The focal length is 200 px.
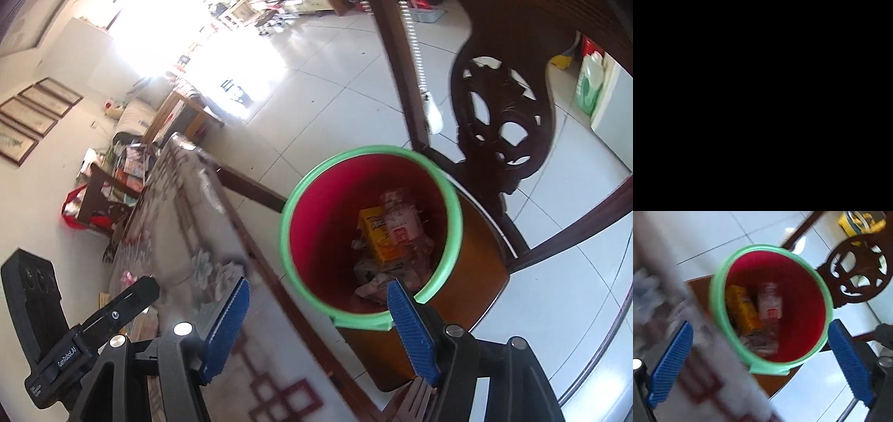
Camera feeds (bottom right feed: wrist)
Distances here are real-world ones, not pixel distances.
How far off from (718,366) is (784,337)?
0.313 metres

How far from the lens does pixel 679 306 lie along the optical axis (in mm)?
220

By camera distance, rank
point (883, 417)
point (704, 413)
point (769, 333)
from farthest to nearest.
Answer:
1. point (769, 333)
2. point (704, 413)
3. point (883, 417)

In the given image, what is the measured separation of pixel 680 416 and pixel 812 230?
157.5 cm

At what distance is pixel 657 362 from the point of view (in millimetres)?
81

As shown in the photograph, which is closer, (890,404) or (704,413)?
(890,404)

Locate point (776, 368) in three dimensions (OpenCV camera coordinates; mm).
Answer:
(23, 90, 335)

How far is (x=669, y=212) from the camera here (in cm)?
100.3

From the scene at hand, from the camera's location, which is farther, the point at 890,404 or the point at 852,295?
the point at 852,295

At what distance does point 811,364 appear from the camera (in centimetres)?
117.4

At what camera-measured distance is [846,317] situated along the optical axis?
1.370 metres

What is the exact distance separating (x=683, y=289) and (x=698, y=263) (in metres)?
0.864

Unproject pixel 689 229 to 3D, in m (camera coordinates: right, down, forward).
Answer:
(-0.440, -0.492, 1.038)

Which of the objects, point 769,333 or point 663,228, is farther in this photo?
point 663,228

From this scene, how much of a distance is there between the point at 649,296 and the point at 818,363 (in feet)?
3.743

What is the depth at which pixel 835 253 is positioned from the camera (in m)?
0.480

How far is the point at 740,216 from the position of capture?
121.3cm

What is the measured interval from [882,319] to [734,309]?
1.496m

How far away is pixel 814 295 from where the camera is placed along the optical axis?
44.1 cm

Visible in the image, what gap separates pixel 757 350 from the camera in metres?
0.491

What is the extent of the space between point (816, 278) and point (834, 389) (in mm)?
1033

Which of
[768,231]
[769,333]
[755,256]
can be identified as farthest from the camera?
[768,231]

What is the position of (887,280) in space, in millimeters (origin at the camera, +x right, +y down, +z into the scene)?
(299, -70, 412)
